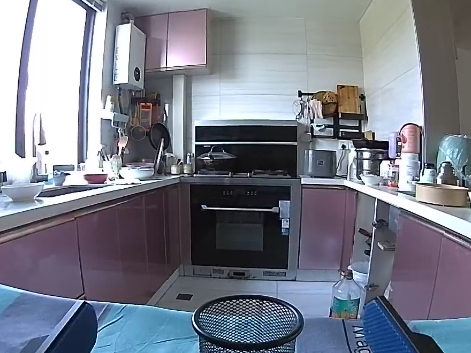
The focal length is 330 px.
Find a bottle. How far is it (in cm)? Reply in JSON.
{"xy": [344, 297], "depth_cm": 170.1}
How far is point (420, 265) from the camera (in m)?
1.00
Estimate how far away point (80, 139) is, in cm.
229.9
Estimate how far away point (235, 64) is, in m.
2.81
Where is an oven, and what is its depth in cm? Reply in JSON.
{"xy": [243, 224], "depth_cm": 247.0}
